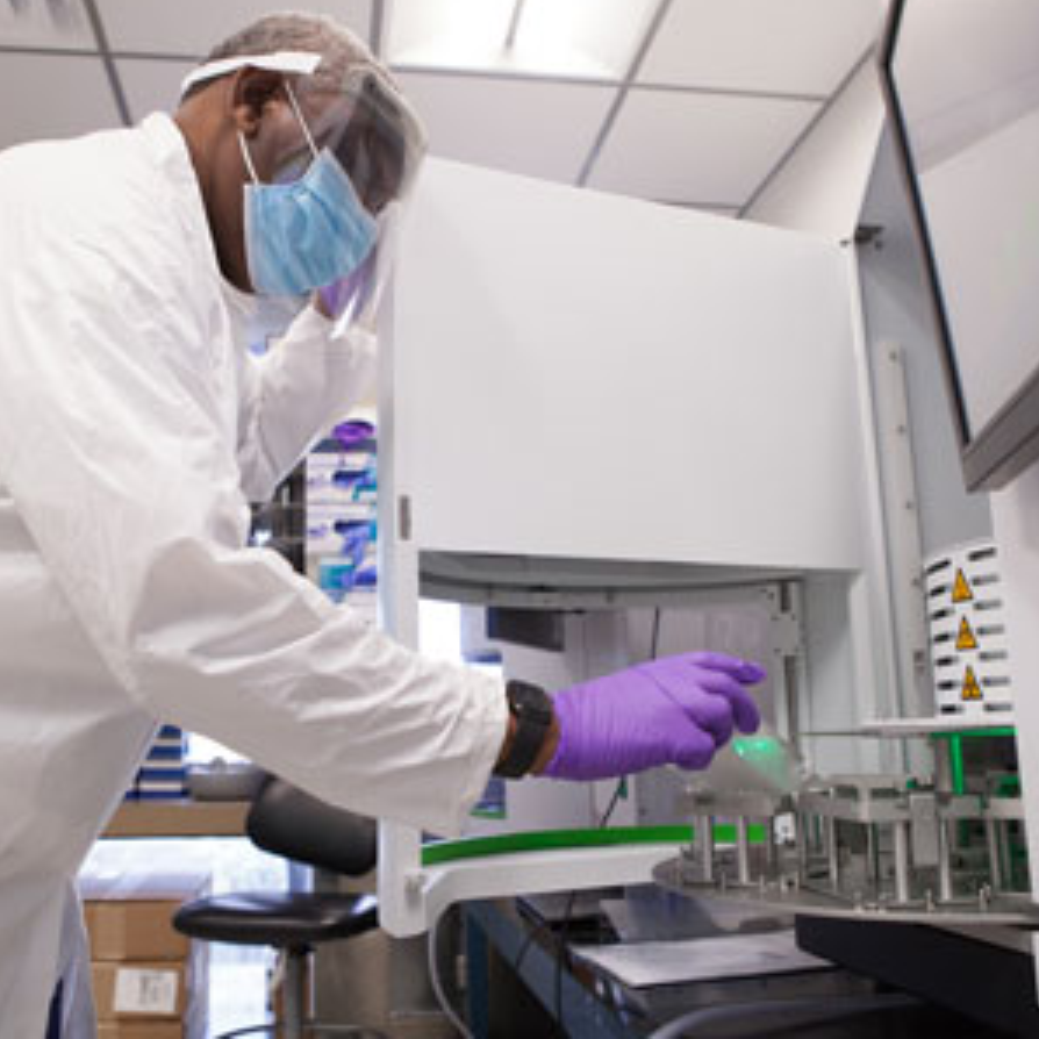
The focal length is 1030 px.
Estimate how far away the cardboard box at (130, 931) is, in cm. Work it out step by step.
Endpoints: (89, 942), (189, 941)
True size ≈ 23.3 cm
Apparent size = sqrt((189 - 89)^2 + (942 - 941)^2) = 100 px
Distance = focal length * true size / apparent size = 1030 * 23.3 / 100 = 240.0 cm
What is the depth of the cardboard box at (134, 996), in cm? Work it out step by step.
Endpoints: (95, 992), (186, 991)
True size ≈ 20.9 cm
Apparent size = sqrt((186 - 95)^2 + (992 - 991)^2) = 91 px
Distance = focal length * true size / apparent size = 1030 * 20.9 / 91 = 236.6 cm
